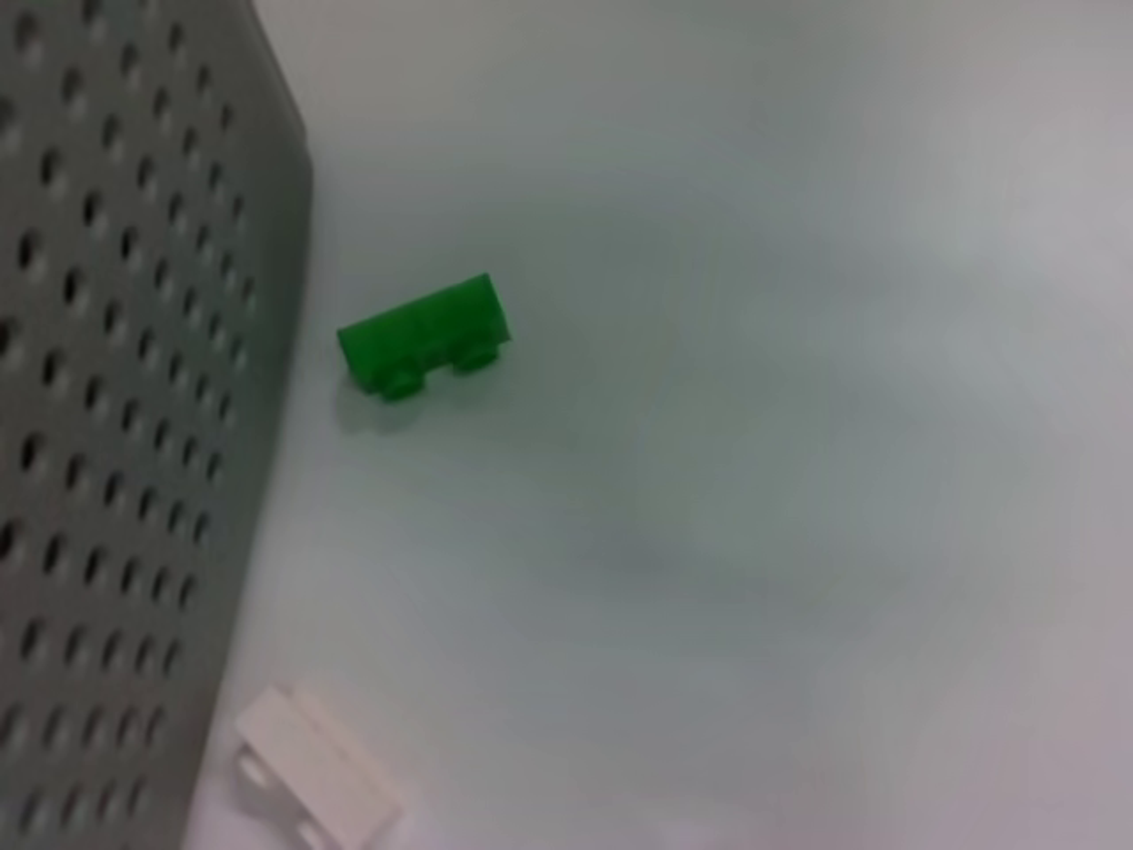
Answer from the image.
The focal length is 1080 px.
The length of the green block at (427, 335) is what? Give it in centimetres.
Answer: around 3.2cm
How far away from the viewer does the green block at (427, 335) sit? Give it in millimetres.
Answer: The green block at (427, 335) sits about 205mm away.
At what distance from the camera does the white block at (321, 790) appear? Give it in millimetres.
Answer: About 187mm.
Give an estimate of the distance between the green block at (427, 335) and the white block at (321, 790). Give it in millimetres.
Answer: 84mm or so.
